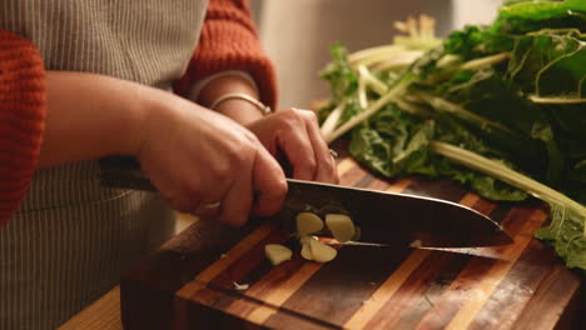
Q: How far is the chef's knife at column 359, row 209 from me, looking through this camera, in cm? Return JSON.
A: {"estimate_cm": 77.8}
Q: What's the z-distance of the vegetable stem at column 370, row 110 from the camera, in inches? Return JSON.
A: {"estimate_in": 38.9}
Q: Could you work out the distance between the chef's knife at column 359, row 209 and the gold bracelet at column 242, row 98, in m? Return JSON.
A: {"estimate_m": 0.184}
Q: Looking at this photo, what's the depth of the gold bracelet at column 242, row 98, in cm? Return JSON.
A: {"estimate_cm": 90.1}
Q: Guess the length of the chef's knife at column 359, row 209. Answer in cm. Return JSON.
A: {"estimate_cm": 32.5}
